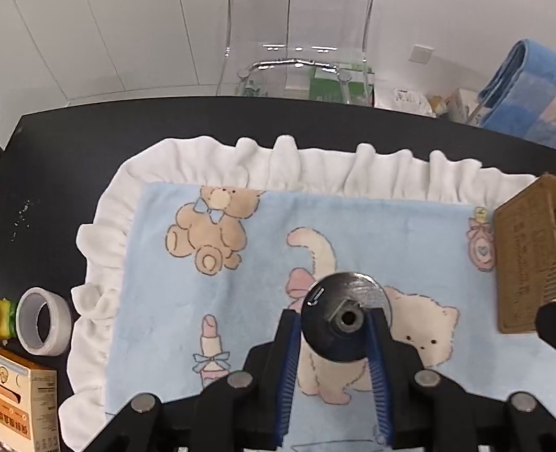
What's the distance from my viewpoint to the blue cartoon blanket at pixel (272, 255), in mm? 419 mm
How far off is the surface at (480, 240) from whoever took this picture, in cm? 41.7 cm
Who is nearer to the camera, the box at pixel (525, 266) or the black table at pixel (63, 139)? the box
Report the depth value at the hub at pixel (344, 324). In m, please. 0.124 m
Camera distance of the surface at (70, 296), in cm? 41.1 cm
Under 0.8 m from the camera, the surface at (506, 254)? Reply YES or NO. YES
